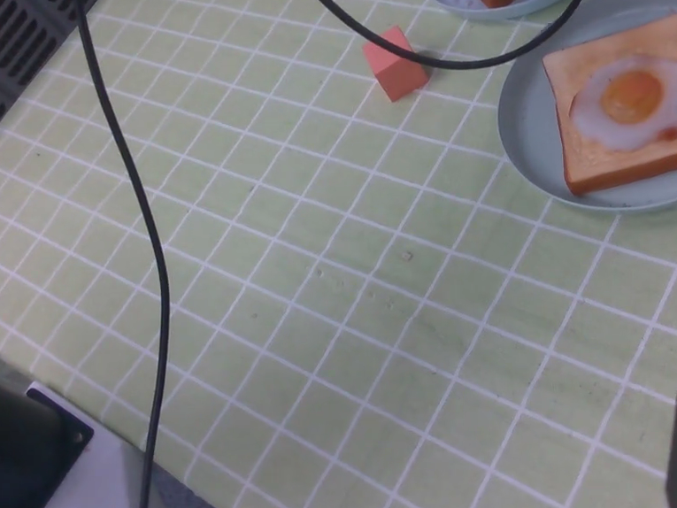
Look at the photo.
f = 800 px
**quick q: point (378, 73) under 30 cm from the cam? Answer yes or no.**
No.

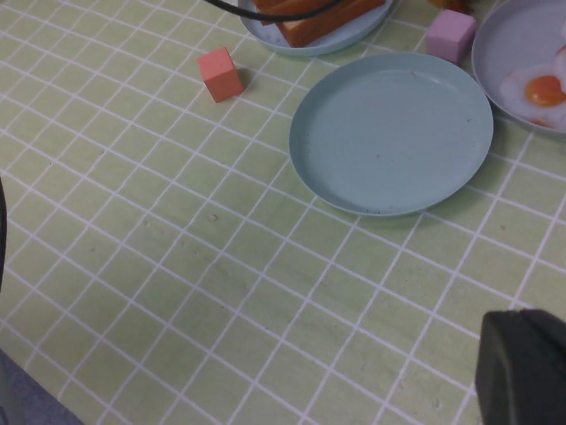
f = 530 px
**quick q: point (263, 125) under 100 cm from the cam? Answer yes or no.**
Yes.

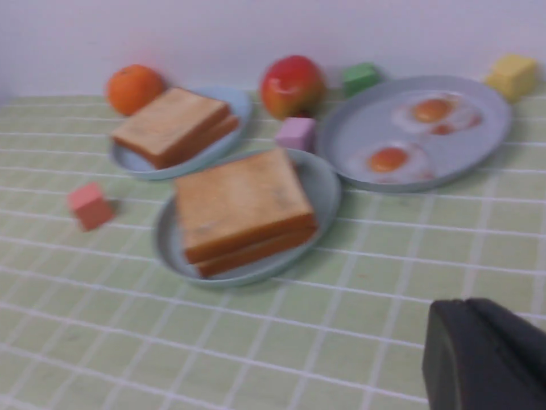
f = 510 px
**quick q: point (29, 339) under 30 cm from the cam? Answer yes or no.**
No.

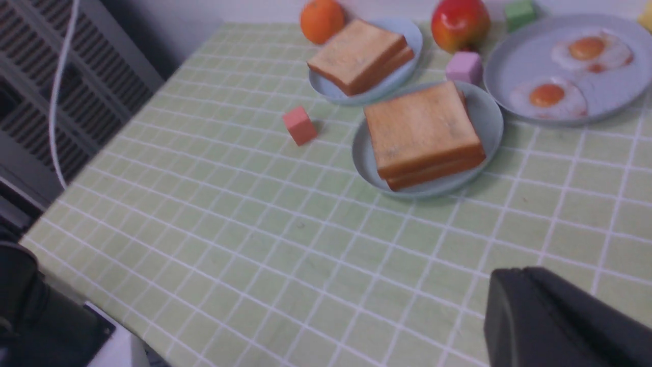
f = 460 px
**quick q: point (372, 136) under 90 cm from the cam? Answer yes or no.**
Yes.

